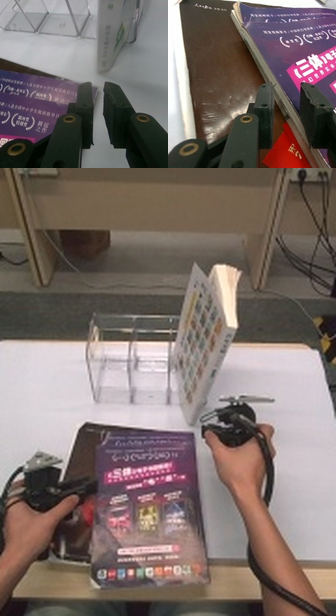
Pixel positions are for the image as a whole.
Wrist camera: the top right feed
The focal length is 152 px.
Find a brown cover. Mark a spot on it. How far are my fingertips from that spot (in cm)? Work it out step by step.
Where the fingertips would meet: pixel (287, 94), depth ≈ 11.4 cm
Brown cover: pixel (218, 70), depth ≈ 13.0 cm
Ahead = object depth - fingertip depth = 13.0 - 11.4 = 1.6 cm
Right of the fingertips ≈ -5.8 cm
Down from the fingertips ≈ -1.9 cm
Total distance = √(ahead² + right² + down²) = √(1.6² + (-5.8)² + (-1.9)²) = 6.3 cm
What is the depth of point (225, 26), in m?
0.159
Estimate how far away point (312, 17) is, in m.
0.212
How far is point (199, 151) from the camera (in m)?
0.054
